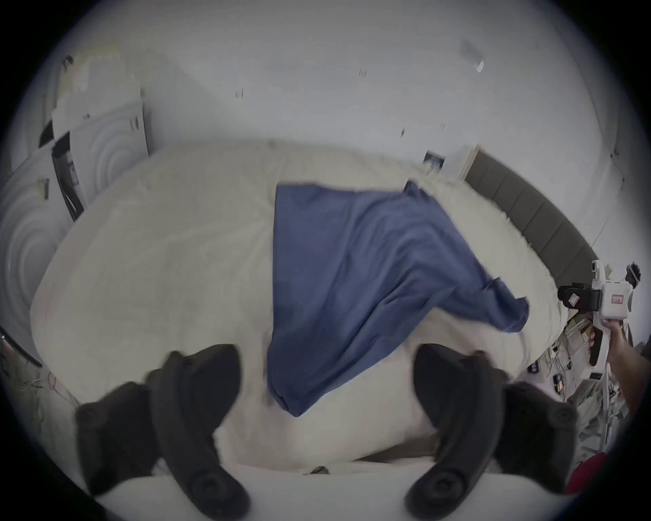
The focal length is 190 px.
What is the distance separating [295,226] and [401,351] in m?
0.294

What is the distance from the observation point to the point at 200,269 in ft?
0.911

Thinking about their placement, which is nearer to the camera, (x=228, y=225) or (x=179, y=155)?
(x=228, y=225)

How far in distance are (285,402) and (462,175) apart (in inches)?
64.38

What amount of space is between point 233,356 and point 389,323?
238 millimetres

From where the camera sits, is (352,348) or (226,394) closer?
(226,394)

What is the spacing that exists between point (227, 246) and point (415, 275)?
0.356 meters

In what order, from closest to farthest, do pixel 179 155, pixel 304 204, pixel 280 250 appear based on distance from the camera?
pixel 280 250 → pixel 304 204 → pixel 179 155

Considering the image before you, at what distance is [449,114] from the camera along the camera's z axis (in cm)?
84.4

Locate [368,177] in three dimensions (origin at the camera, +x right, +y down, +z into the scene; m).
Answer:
(0.158, -0.306, 0.656)

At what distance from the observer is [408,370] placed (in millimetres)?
233

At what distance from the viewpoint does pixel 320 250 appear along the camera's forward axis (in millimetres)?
346

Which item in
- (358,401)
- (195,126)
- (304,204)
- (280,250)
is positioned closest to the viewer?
(358,401)

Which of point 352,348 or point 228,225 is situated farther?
point 228,225

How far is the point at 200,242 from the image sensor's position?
31.4 cm

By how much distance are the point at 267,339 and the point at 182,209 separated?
0.373 metres

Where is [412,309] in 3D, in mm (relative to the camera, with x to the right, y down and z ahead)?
(144, 81, 294)

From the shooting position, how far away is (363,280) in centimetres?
31.9

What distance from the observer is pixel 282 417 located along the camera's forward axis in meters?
0.172

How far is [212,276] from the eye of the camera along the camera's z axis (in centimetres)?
27.4

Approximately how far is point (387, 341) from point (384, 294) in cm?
8.5

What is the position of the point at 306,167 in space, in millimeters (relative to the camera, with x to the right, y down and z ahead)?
(-68, -330, 624)

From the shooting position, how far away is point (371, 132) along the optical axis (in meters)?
0.959
